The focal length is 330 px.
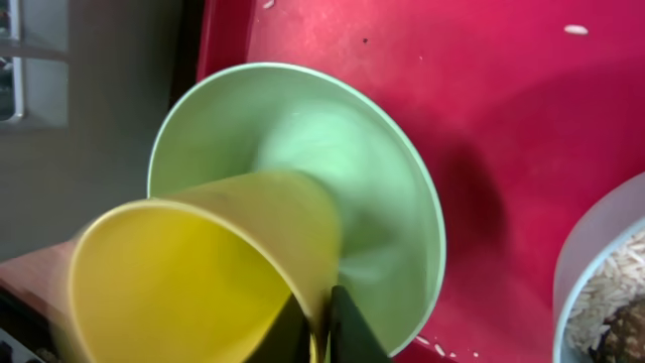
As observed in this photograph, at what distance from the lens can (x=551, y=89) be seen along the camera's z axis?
4.57 inches

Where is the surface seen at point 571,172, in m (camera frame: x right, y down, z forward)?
(0.093, -0.003, 0.120)

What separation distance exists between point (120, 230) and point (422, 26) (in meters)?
0.127

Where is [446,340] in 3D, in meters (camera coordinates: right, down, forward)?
(0.060, 0.076, 0.153)

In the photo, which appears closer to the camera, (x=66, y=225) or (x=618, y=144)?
(x=618, y=144)

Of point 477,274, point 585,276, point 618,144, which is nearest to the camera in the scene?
point 585,276

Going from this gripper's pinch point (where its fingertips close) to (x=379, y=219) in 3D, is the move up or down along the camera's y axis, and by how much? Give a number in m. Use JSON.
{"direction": "up", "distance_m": 0.018}

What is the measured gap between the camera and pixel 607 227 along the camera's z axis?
0.297 feet

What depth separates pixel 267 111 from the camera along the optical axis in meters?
0.134

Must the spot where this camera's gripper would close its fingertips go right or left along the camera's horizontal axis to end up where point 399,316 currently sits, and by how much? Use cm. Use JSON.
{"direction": "right", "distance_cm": 2.8}

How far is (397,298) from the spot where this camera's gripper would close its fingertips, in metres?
0.041

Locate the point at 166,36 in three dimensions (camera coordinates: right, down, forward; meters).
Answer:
(-0.077, -0.072, 0.163)

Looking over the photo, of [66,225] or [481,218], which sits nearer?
[481,218]

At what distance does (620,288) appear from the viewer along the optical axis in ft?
0.361

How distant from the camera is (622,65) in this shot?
0.353ft

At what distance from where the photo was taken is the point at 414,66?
0.131 meters

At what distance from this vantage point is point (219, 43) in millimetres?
148

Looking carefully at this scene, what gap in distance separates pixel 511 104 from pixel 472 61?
22mm

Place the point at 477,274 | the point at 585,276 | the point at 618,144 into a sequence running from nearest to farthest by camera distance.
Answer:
the point at 585,276 < the point at 618,144 < the point at 477,274

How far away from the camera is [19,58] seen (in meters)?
0.118

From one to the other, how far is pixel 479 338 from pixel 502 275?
3.3cm

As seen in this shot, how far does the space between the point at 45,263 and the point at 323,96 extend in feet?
0.983

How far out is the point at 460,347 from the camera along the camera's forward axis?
15.2cm

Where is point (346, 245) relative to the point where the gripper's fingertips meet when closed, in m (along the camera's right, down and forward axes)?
(0.012, -0.006, 0.052)

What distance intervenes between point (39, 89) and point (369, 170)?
0.442 feet

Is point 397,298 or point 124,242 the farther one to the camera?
point 397,298

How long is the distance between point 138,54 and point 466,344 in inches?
8.08
